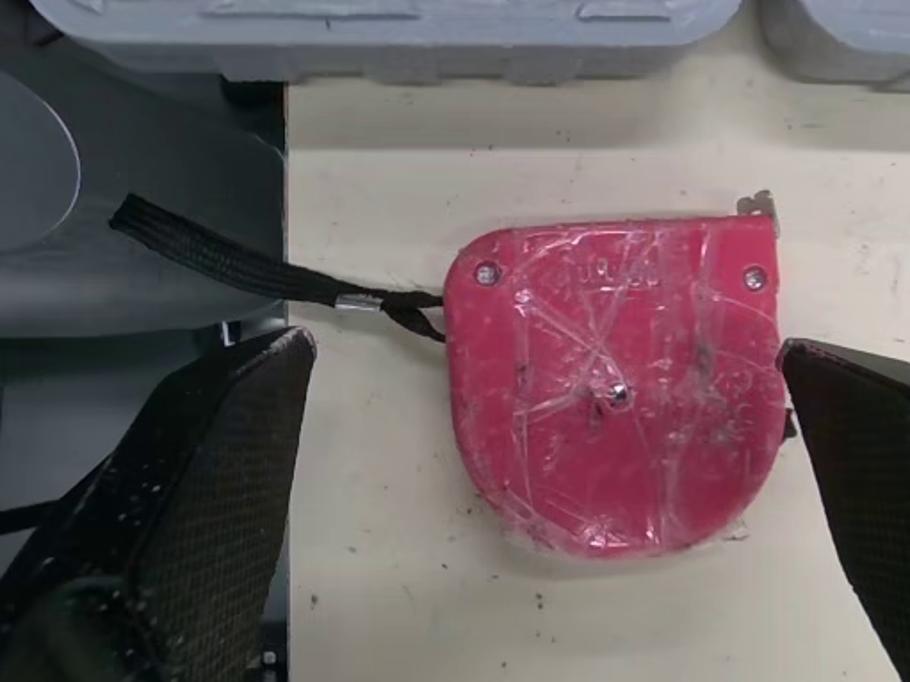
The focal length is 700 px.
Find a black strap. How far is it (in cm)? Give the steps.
Pixel: (191, 246)
Endpoints: (113, 217), (429, 322)
Apparent size = sqrt((429 - 113)**2 + (322 - 217)**2) = 333 px
True size ~ 6.1 cm
Depth = focal length * true size / apparent size = 700 * 6.1 / 333 = 12.8 cm
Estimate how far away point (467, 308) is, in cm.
11.5
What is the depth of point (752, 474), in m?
0.113
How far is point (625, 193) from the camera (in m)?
0.134
